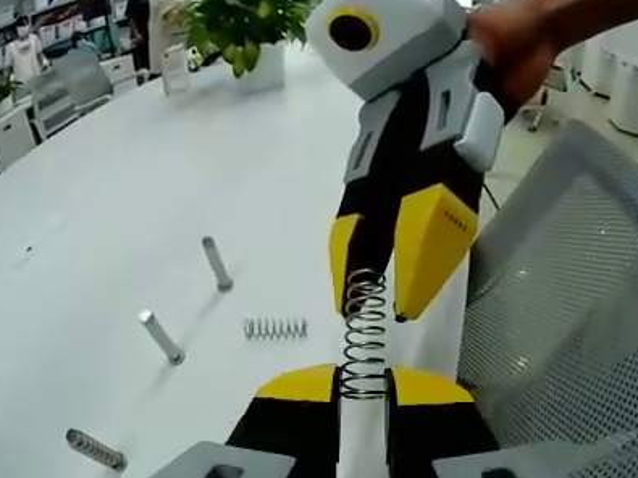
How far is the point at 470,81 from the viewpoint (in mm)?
126

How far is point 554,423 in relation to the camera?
15.5cm

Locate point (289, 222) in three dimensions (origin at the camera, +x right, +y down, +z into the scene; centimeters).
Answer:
(-3.3, -1.9, 38.9)

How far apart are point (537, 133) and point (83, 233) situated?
2898 mm

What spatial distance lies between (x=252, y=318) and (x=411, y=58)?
238 millimetres

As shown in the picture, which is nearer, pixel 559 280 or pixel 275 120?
pixel 559 280

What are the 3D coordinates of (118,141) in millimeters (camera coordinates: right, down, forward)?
(-474, -211, 673)

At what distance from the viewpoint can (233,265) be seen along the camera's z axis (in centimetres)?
34.4

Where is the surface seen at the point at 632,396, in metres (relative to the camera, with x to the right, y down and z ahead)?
(0.163, 0.093, 0.111)

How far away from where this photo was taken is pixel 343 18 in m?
0.143

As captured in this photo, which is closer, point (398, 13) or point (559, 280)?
point (398, 13)

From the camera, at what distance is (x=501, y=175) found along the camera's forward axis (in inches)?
71.47

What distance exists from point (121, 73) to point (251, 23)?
8.872 feet

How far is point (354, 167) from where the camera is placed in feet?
0.581

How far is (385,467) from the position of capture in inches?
7.28

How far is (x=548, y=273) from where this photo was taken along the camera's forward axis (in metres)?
0.229

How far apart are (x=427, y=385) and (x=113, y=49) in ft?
15.237

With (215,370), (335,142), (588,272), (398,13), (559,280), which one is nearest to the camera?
(398,13)

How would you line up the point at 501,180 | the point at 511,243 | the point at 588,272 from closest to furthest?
the point at 588,272 < the point at 511,243 < the point at 501,180

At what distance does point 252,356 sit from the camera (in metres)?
0.263

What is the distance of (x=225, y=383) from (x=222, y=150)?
41.5cm

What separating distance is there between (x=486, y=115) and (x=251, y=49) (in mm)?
729

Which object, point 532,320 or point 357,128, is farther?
point 357,128
